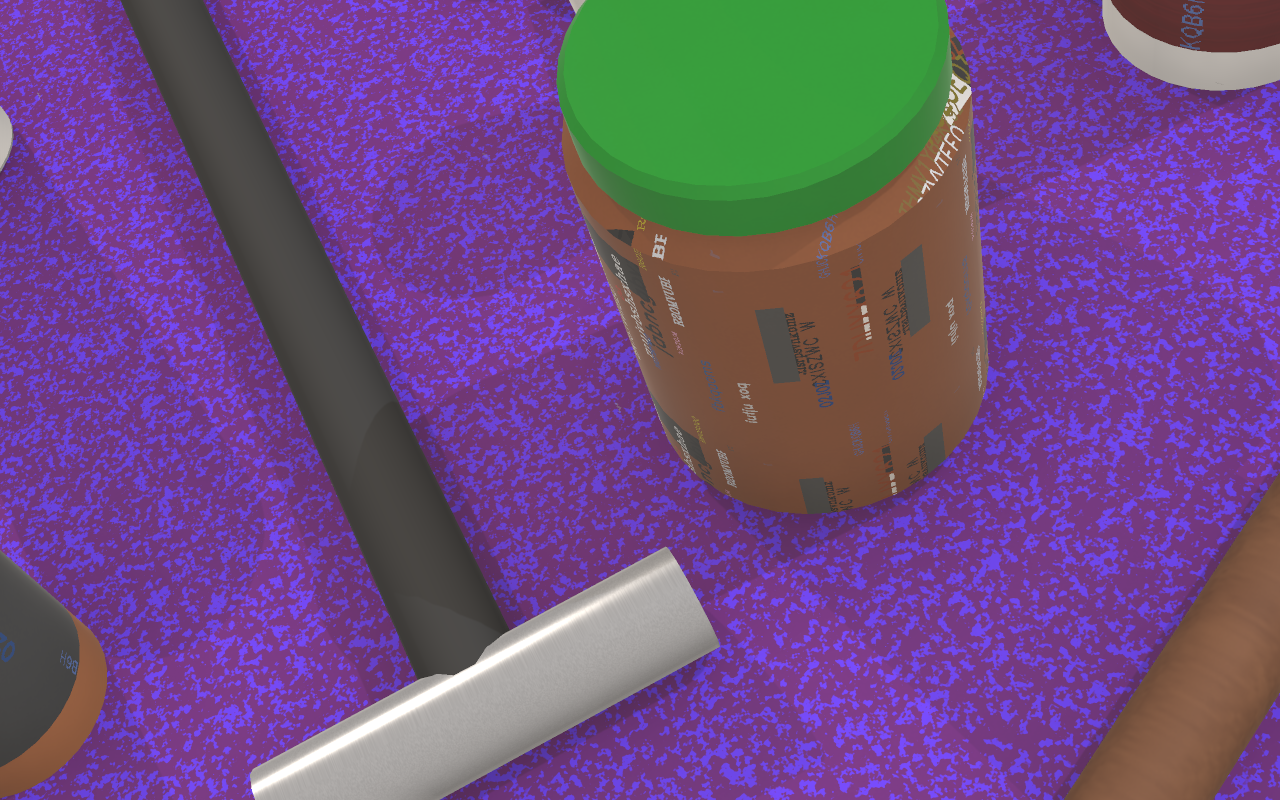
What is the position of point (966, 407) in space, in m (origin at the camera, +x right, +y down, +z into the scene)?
(0.079, 0.002, 0.405)

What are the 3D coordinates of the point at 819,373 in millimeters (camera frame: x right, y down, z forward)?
(39, -6, 359)

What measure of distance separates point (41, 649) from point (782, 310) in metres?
0.202

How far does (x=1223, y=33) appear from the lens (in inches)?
17.47

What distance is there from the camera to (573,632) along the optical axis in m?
0.383

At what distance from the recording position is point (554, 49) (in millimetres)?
525

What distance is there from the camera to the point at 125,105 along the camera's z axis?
21.78 inches

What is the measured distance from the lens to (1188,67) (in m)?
0.458

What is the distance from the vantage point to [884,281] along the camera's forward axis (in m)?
0.340

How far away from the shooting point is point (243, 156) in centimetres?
49.3

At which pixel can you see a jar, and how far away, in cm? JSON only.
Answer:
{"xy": [786, 233], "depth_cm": 32.5}

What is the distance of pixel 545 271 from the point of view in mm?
477

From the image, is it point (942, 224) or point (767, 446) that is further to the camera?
point (767, 446)

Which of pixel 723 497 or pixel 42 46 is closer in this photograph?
pixel 723 497

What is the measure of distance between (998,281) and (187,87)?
0.254 meters

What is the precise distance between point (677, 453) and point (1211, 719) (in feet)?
0.481

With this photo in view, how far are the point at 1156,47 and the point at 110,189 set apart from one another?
12.68 inches

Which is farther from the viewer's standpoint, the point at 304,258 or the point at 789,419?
the point at 304,258
